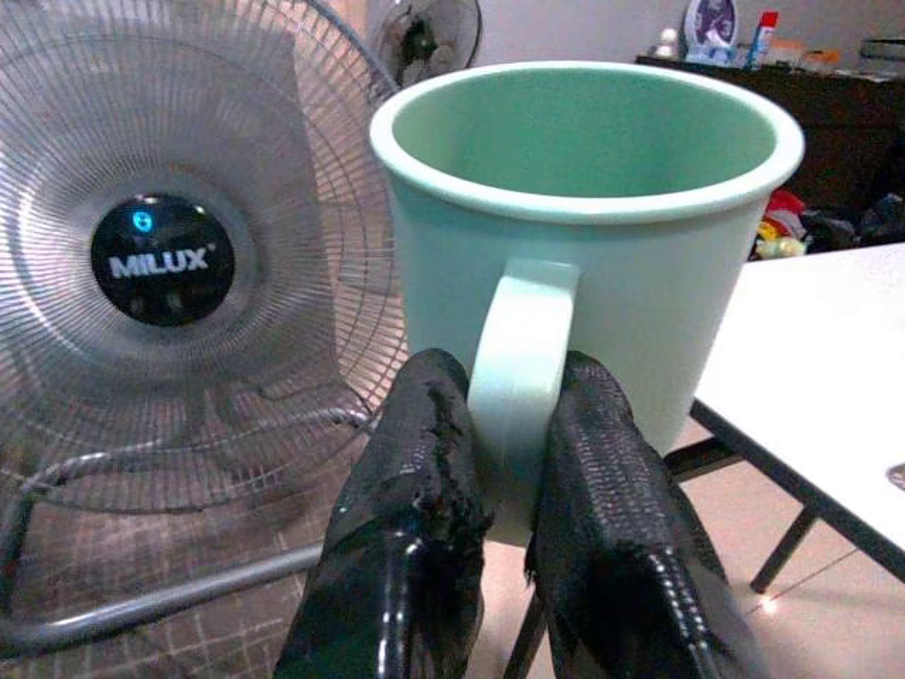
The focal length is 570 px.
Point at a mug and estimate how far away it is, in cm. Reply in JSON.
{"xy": [576, 204], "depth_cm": 8.0}
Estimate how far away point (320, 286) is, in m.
0.44
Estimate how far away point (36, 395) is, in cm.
41.5
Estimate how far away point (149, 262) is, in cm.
38.7
